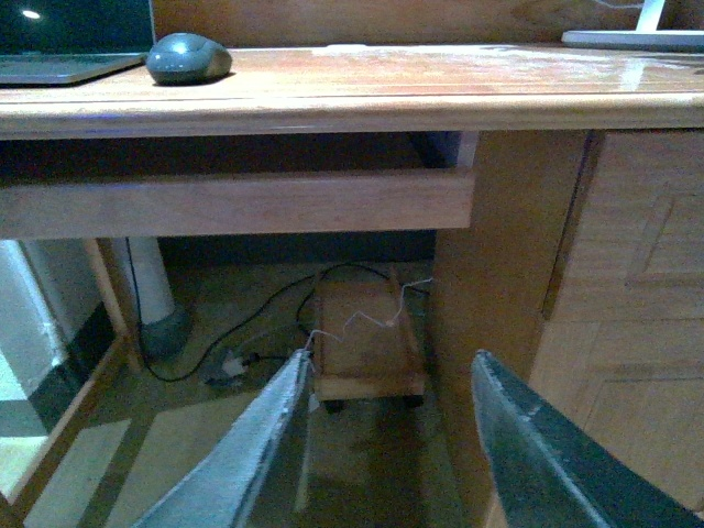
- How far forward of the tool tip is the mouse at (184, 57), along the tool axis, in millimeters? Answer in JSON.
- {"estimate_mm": 327}
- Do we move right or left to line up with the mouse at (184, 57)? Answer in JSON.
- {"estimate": "left"}
